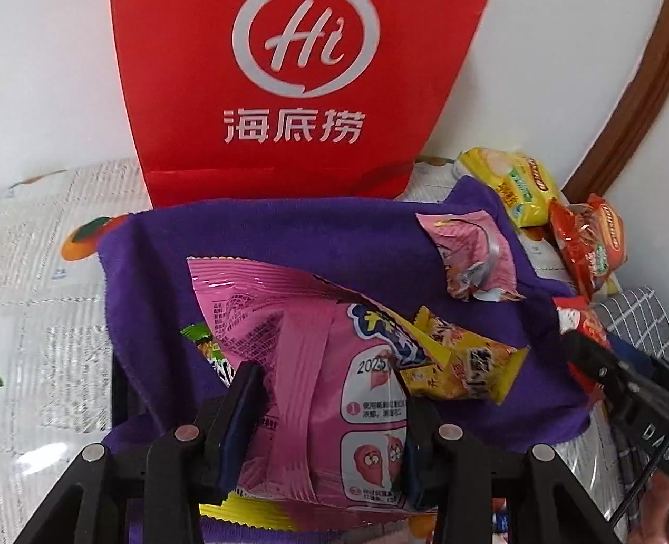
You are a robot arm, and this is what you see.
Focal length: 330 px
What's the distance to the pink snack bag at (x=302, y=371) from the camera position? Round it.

9 centimetres

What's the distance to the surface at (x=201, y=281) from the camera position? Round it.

13 centimetres

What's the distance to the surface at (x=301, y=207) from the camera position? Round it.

24 centimetres

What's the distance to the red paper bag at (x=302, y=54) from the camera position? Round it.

16 centimetres

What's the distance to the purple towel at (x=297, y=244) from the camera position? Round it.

24 centimetres

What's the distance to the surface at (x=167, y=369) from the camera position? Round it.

16 centimetres

